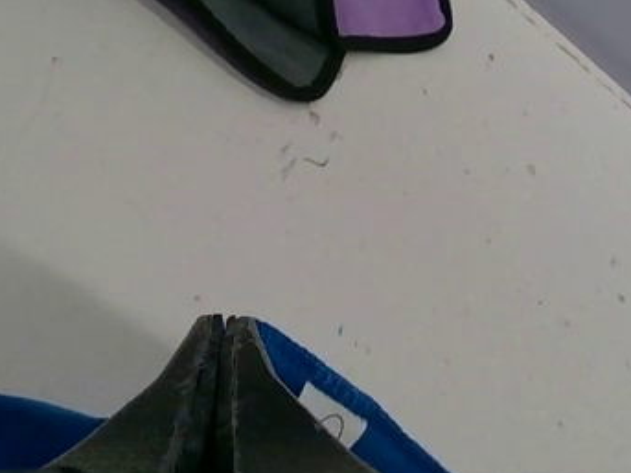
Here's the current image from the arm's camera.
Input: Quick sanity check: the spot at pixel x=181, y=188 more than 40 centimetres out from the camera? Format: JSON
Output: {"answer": false}
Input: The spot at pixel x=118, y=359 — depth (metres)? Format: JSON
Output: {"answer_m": 0.283}
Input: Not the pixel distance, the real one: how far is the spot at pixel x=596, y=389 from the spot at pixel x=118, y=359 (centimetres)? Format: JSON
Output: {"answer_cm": 30.7}
